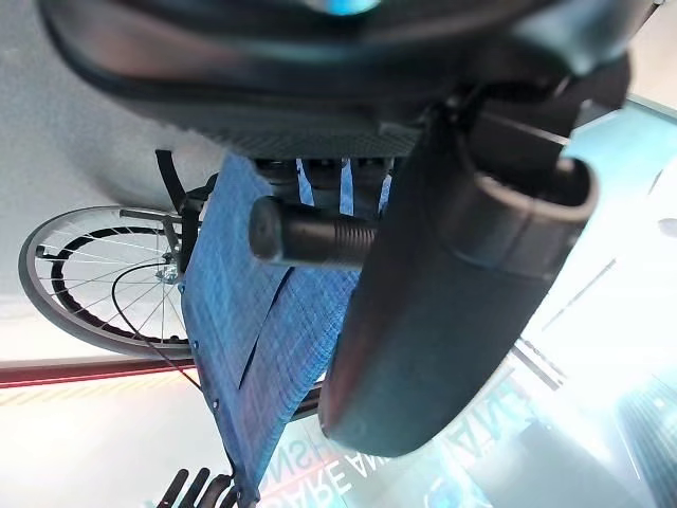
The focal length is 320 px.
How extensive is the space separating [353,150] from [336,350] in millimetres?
46

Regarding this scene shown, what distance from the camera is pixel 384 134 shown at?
0.062m

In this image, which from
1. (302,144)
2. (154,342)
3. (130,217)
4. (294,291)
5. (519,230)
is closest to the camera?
(519,230)

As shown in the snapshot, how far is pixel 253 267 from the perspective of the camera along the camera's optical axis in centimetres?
38.1

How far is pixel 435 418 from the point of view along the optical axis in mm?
64

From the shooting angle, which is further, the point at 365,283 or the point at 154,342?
the point at 154,342

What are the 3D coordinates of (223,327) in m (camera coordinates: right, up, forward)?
(-0.180, -0.086, 0.443)

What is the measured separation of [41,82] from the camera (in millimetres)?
548

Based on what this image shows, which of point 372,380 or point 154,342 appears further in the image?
point 154,342

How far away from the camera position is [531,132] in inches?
1.77

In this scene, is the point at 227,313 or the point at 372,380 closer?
the point at 372,380

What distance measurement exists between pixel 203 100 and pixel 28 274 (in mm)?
773

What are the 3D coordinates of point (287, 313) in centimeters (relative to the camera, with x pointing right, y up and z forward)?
(-7.0, -5.1, 33.2)

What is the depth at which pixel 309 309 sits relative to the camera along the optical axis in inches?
12.07

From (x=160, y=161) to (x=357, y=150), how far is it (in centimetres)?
82.9

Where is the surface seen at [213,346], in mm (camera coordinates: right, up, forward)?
(-209, -121, 476)

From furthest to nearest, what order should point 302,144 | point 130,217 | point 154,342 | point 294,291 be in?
point 130,217 → point 154,342 → point 294,291 → point 302,144

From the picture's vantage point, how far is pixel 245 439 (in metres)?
0.398

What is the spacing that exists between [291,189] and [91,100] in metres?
0.712

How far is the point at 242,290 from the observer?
39.8 centimetres

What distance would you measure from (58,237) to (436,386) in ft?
3.027

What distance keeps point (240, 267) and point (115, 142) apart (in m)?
0.513

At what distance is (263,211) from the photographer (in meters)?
0.146
